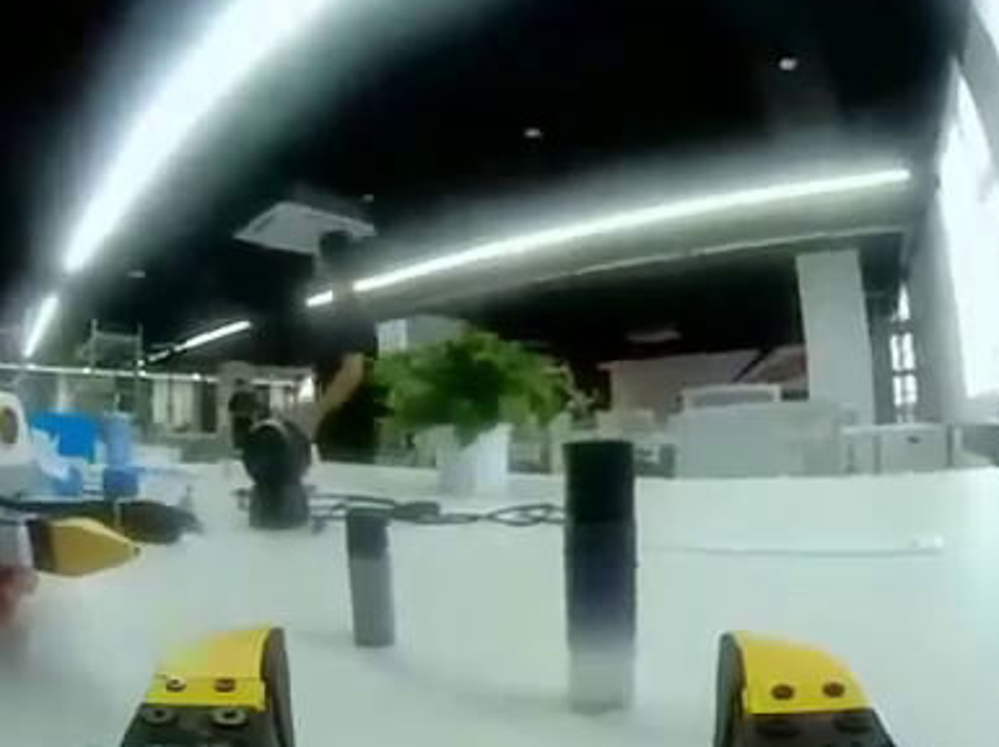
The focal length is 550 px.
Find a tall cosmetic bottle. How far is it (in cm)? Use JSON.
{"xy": [603, 574], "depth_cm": 21.8}
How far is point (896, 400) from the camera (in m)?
4.445
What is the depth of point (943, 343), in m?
3.484
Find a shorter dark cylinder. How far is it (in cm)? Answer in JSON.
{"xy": [369, 574], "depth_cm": 28.8}
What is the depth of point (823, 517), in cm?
58.2
